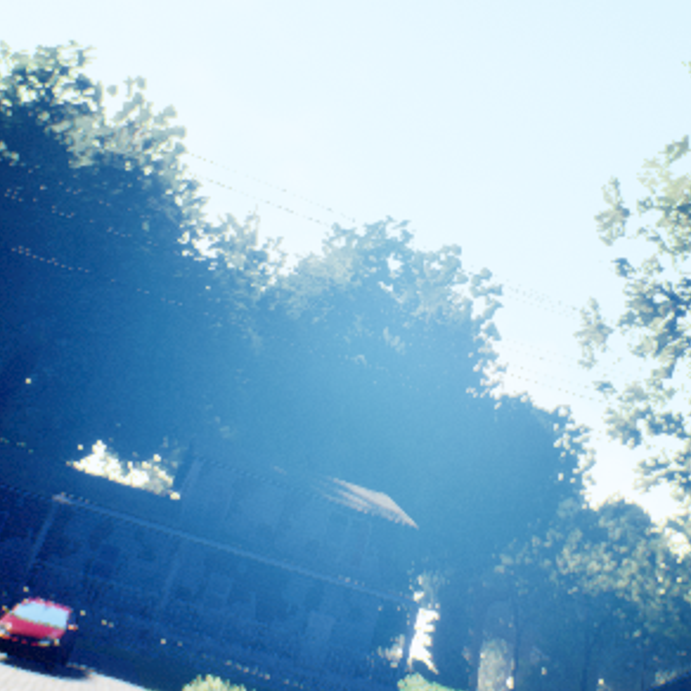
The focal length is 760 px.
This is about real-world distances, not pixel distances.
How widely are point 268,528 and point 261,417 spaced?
2823 centimetres

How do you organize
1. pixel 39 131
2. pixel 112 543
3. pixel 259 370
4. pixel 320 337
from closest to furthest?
pixel 112 543 → pixel 39 131 → pixel 320 337 → pixel 259 370

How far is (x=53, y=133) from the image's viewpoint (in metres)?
49.5

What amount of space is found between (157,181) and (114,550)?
26.0m

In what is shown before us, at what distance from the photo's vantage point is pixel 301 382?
62891 millimetres

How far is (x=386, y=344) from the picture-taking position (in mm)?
57703

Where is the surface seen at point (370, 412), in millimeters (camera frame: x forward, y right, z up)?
(58381, 2142, -4962)

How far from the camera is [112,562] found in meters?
35.1

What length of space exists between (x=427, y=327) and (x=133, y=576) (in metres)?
35.2

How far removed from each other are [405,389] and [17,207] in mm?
29529

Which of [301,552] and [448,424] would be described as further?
[448,424]

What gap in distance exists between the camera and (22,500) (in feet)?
113

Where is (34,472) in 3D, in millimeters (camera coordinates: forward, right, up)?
(36649, -14072, -5637)

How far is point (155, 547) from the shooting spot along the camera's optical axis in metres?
35.5

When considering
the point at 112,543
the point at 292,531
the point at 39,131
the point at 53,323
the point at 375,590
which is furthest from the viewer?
the point at 53,323

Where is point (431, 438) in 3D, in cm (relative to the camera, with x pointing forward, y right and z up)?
(6517, 764, -779)

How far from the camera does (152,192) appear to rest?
51.8 meters

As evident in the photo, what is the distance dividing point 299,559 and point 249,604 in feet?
10.8

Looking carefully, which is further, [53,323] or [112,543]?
[53,323]

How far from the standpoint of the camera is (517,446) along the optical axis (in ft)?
188

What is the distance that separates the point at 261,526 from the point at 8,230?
79.2ft

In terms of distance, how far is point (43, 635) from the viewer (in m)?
22.8
